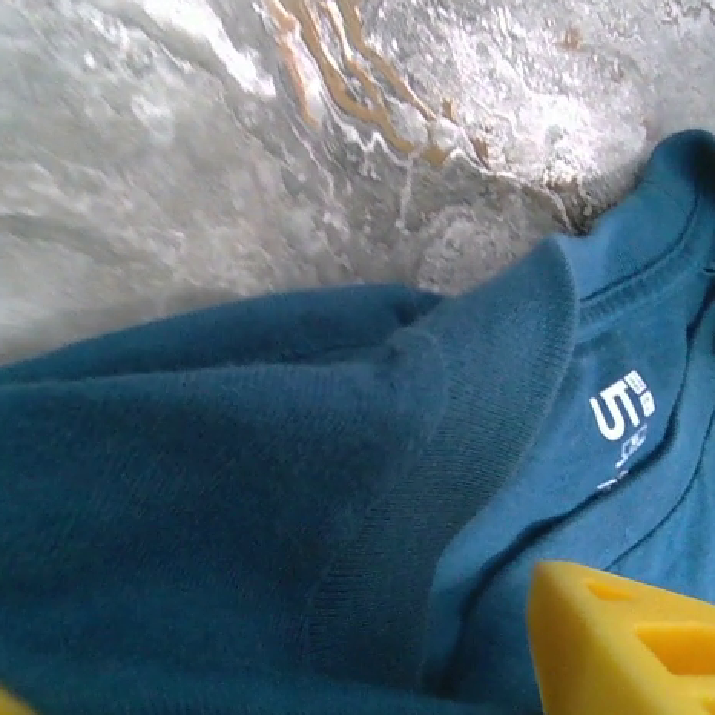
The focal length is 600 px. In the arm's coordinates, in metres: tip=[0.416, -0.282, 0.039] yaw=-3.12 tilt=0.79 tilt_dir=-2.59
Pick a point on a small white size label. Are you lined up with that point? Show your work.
Small white size label: pixel (619, 411)
Where the gripper would land if lowered vertically: (362, 595)
Offset right in the picture ~ 0.077 m
Offset up in the picture ~ 0.020 m
Picture right, in the arm's axes = (cos(yaw), sin(yaw)) = (cos(-3.12), sin(-3.12)) = (-1.000, -0.022)
Picture up, in the arm's axes = (-sin(yaw), cos(yaw)) = (0.022, -1.000)
Move = offset right * picture right + offset up * picture up = 0.077 * (-1.000, -0.022) + 0.020 * (0.022, -1.000) = (-0.077, -0.022) m
Target = tip + move = (0.416, -0.282) + (-0.077, -0.022) = (0.339, -0.304) m
Length of the move = sqrt((-0.077)**2 + (-0.022)**2) = 0.080 m
Lined up (within 0.02 m)? 0.080 >= 0.02, so no
